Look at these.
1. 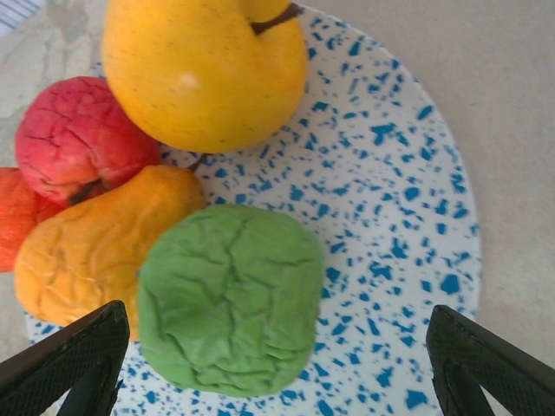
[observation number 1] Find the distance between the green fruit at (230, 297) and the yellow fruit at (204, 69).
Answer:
69 mm
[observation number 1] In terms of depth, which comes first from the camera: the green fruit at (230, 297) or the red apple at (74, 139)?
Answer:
The green fruit
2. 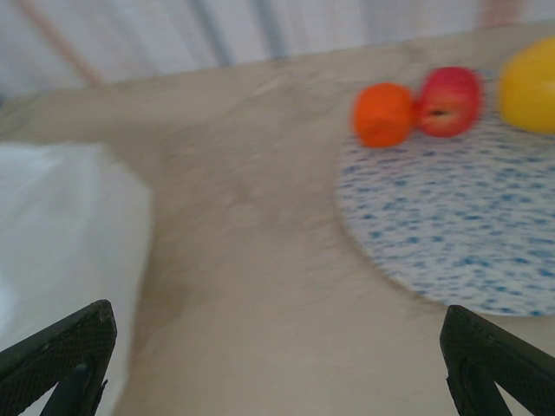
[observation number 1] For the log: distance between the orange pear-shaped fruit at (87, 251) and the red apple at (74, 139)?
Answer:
49 mm
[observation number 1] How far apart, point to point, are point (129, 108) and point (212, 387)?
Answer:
100 mm
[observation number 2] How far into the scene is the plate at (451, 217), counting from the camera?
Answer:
296 mm
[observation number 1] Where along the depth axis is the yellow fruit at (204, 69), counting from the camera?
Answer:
104 mm
